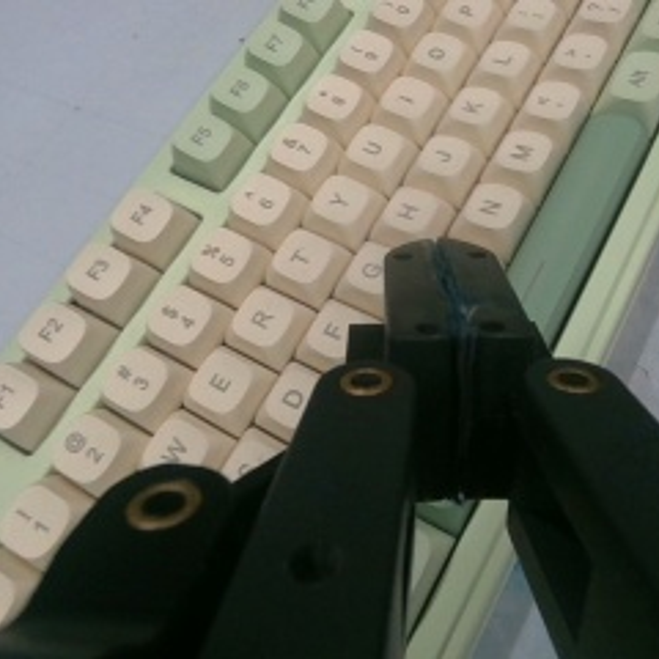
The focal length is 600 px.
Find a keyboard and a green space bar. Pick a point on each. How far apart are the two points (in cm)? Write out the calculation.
Keyboard: at (498, 124), depth ≈ 16.5 cm
Green space bar: at (599, 171), depth ≈ 15.2 cm
Gap across the image ≈ 2.9 cm
Depth gap = 16.5 - 15.2 = 1.3 cm
Total distance = √(gap across the image² + depth gap²) = √(2.9² + 1.3²) = 3.2 cm
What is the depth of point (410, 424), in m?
0.07
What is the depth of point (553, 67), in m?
0.17
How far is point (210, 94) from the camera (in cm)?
17.3
